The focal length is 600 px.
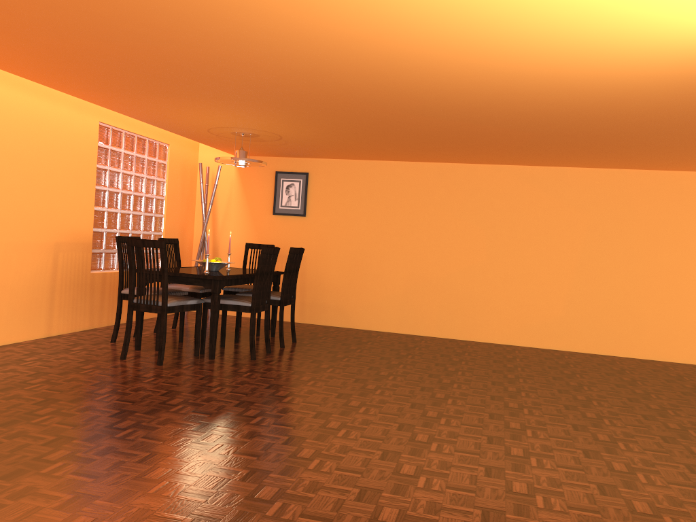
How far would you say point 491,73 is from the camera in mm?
2850

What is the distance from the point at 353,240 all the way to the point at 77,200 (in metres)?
2.61

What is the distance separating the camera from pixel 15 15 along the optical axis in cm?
251

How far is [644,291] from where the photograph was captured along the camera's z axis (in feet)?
18.0

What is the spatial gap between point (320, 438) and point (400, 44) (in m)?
1.73

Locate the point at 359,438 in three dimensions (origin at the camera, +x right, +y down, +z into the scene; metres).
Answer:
(0.05, 0.79, 2.69)

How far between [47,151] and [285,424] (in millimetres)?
2934

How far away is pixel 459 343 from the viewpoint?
564 cm

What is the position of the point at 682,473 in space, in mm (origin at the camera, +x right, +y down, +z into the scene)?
(1404, 891, 2527)

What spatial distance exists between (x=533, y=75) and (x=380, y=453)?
73.4 inches

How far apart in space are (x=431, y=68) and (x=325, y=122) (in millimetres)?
1572

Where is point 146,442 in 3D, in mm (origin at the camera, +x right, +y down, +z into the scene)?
(-818, 738, 2445)

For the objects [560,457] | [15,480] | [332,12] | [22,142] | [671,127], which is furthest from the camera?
[22,142]

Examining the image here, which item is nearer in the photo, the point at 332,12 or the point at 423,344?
the point at 332,12

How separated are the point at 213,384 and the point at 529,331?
336 centimetres

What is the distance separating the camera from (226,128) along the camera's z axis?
4.82 metres

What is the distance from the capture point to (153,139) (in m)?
5.72

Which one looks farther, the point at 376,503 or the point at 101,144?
the point at 101,144

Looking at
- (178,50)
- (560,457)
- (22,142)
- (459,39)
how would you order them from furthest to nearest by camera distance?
(22,142) → (178,50) → (560,457) → (459,39)

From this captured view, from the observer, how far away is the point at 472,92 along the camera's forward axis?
323 cm

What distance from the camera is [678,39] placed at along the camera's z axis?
2.26 m

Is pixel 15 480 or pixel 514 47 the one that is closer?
pixel 15 480

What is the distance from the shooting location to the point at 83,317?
4.93 meters
